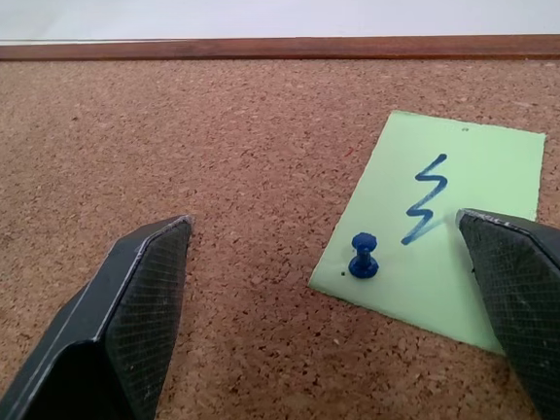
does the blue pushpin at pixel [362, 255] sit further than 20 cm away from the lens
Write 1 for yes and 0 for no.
0
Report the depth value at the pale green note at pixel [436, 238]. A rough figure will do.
Around 11 cm
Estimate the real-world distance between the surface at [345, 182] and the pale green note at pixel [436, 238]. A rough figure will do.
Around 4 cm
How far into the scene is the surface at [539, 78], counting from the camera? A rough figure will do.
Around 15 cm
